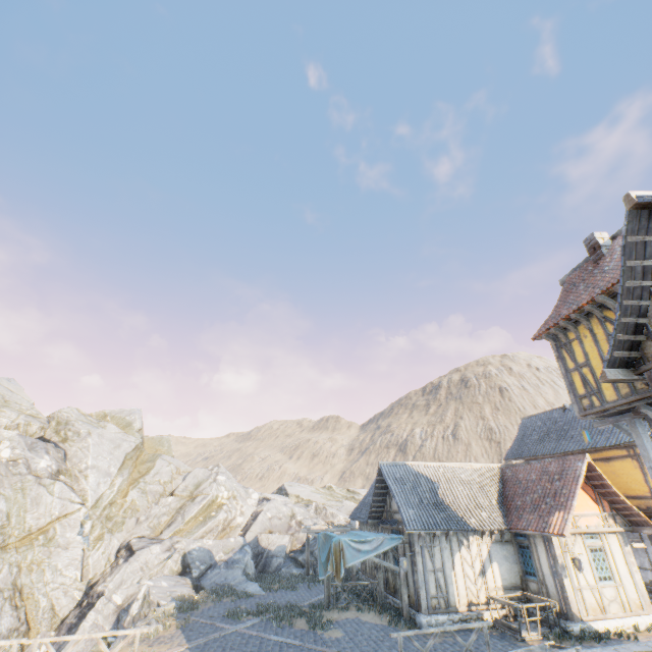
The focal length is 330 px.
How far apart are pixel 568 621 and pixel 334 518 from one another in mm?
20108

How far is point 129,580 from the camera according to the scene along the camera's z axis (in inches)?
772

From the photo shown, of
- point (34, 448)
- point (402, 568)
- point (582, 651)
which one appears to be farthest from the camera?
point (34, 448)

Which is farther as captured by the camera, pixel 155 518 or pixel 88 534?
pixel 155 518

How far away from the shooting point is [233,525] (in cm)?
2544

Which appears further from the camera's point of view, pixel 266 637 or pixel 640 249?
pixel 266 637

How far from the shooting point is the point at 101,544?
21.6 metres

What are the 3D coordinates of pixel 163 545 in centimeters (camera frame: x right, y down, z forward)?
(-1083, 1463, 2172)

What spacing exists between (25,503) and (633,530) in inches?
1316

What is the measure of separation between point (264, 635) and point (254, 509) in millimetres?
17073

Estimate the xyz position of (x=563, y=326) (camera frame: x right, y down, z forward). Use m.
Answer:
(8.00, 0.02, 10.96)

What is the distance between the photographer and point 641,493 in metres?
15.4

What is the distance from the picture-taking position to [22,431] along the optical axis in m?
24.8

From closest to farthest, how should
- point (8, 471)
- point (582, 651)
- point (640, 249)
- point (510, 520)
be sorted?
1. point (640, 249)
2. point (582, 651)
3. point (510, 520)
4. point (8, 471)

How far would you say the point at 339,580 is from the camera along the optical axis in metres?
13.8

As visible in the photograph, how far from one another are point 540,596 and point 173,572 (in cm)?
2016

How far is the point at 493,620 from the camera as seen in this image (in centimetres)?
1318

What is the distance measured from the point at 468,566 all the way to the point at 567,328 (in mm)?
11577

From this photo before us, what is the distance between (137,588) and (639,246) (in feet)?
90.7

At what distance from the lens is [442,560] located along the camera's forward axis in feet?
47.8

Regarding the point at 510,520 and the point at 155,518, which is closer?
the point at 510,520

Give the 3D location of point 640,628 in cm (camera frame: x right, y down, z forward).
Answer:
(1246, 1197, 1292)

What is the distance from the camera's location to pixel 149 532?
23.4 m
